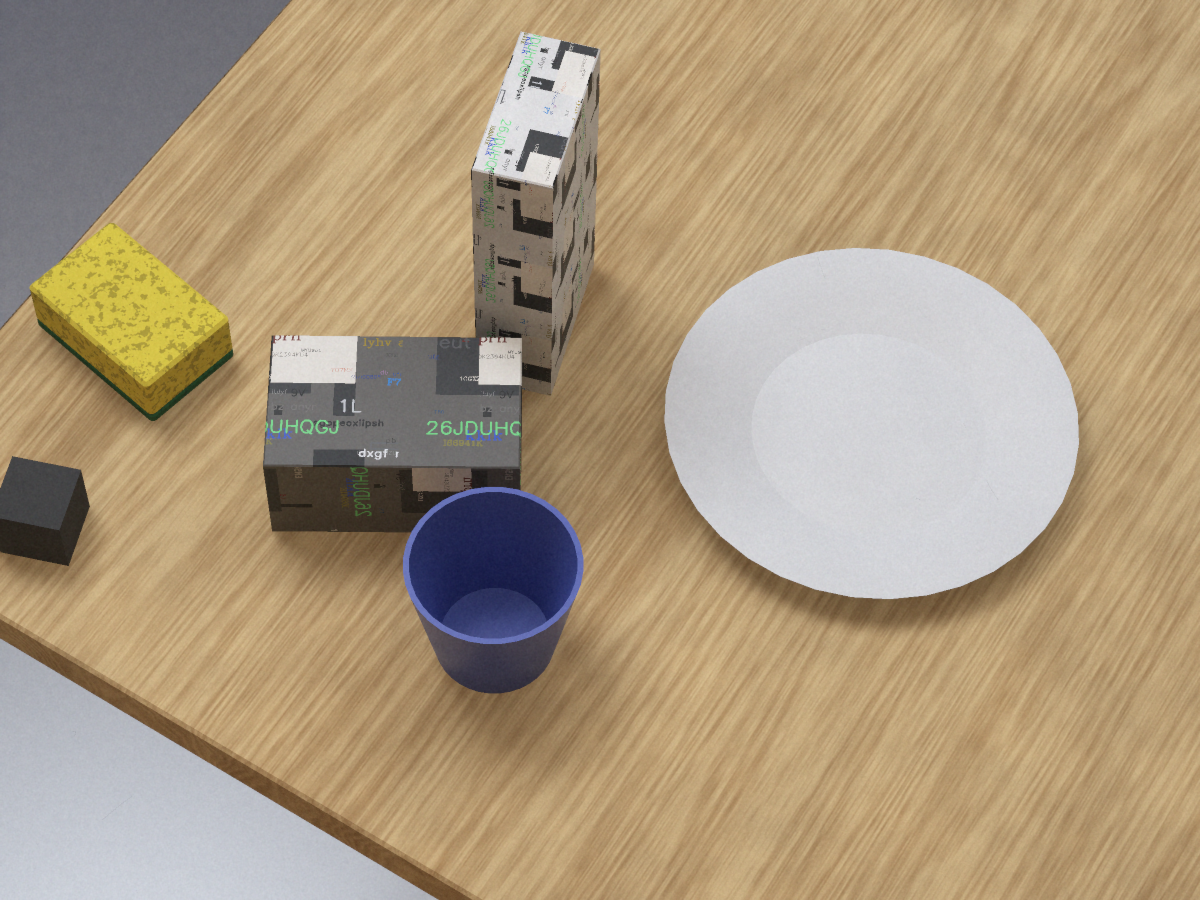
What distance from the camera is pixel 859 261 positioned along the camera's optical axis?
1676 millimetres

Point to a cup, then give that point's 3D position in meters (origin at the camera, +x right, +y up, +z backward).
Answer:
(493, 584), at (-0.055, -0.070, -1.576)

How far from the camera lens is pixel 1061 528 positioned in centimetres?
160.8

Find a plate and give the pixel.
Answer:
(871, 423)

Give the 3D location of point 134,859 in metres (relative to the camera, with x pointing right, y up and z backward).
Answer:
(-0.369, -0.324, -2.412)

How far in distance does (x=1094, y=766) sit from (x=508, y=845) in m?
0.298

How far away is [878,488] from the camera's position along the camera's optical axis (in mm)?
1614

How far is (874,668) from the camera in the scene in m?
1.562

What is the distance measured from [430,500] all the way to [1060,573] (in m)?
0.332

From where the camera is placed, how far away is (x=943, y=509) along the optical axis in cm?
160.8

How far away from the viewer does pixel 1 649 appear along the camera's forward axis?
98.72 inches

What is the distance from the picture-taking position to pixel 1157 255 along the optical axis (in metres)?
1.703

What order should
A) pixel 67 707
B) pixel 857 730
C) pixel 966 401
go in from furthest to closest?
pixel 67 707
pixel 966 401
pixel 857 730

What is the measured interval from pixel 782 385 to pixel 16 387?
413mm

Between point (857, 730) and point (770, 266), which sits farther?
point (770, 266)

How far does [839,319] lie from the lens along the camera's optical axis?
1.667m

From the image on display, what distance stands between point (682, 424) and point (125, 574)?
30.3cm

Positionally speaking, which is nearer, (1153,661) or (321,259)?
(1153,661)

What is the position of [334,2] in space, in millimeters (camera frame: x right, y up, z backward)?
(-156, 263, -1787)
